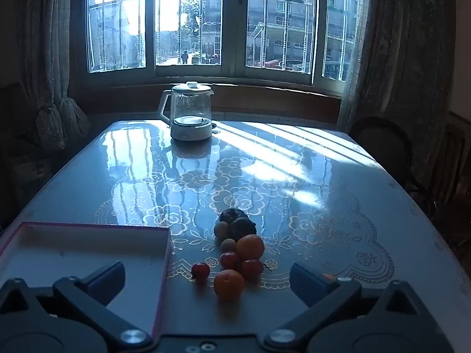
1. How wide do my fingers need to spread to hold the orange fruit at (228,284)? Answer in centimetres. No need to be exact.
4 centimetres
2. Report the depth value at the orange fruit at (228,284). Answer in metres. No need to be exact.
0.30 metres
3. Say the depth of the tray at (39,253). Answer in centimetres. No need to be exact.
36 centimetres
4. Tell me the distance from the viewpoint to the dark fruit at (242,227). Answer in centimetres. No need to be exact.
39 centimetres
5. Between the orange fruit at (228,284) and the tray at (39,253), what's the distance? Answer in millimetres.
319 millimetres
